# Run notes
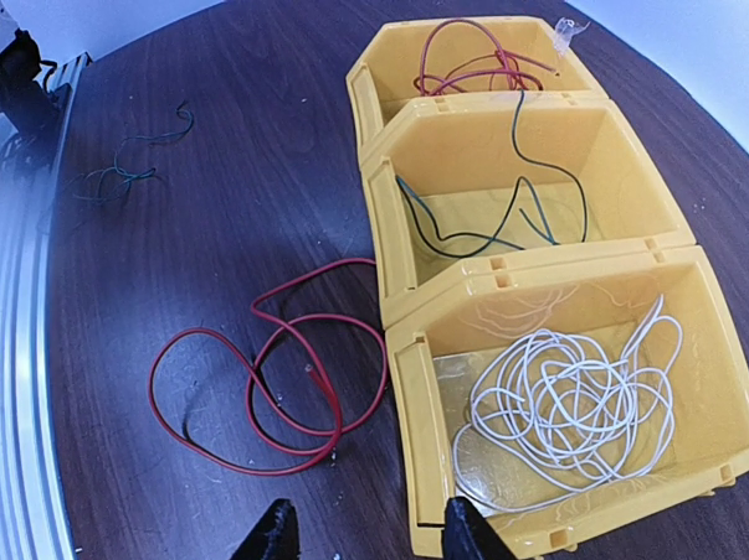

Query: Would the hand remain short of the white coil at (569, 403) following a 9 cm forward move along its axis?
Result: Yes
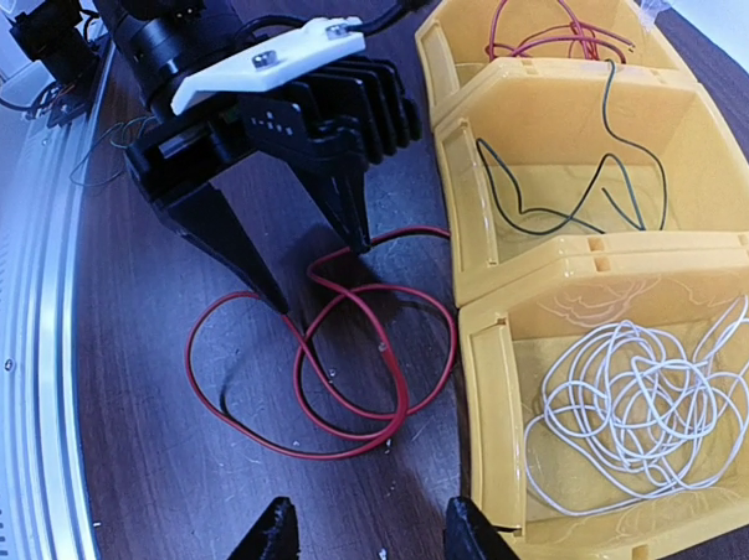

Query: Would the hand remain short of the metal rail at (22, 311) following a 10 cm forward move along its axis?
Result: Yes
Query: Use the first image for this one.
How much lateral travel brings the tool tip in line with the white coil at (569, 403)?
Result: Right 12 cm
